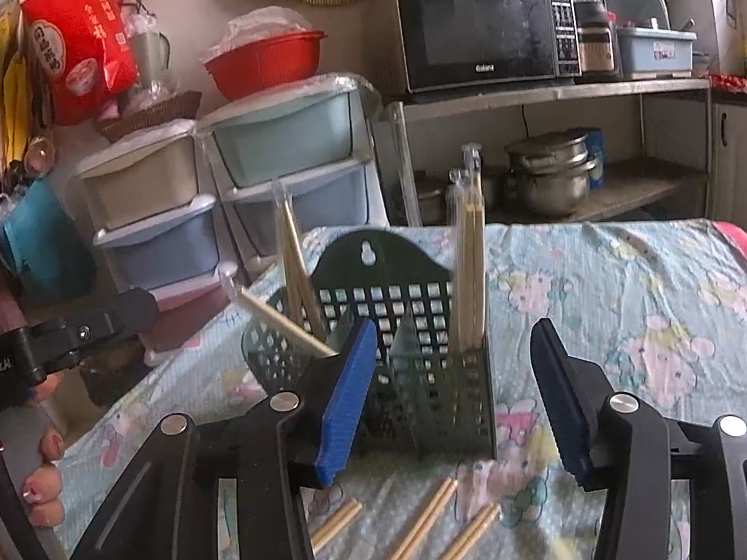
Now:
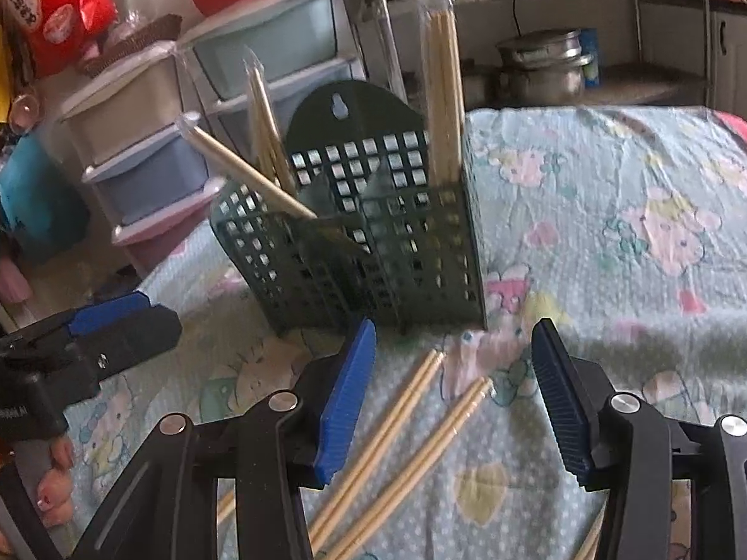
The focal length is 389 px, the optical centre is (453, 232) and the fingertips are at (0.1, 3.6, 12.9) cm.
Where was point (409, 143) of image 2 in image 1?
[432, 293]
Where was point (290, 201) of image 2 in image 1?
[320, 347]
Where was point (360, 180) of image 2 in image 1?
[383, 320]
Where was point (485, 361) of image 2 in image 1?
[494, 489]
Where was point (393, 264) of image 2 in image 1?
[411, 393]
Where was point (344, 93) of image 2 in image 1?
[372, 242]
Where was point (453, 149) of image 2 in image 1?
[478, 317]
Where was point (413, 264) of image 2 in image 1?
[429, 394]
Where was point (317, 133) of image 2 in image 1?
[344, 274]
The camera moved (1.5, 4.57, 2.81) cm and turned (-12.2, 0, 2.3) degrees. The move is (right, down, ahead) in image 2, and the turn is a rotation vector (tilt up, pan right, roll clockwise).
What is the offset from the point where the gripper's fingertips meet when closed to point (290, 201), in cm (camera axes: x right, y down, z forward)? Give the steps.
In image 1: (320, 347)
Lens distortion: too large to triangulate
Estimated depth ~ 20.9 cm
Right of the camera ~ -9.4 cm
Down from the camera ~ -1.8 cm
Offset = (right, down, depth) - fingertips = (-9.4, -1.8, 20.9) - (0.1, 3.6, 12.9) = (-9.5, -5.4, 8.0) cm
Between the fingers? no
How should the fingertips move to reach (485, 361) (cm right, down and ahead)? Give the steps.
In image 1: (494, 489)
Lens distortion: too large to triangulate
Estimated depth ~ 22.8 cm
Right of the camera ~ 2.0 cm
Down from the camera ~ 7.9 cm
Offset = (right, down, depth) - fingertips = (2.0, 7.9, 22.8) - (0.1, 3.6, 12.9) = (1.9, 4.3, 9.9) cm
Between the fingers? no
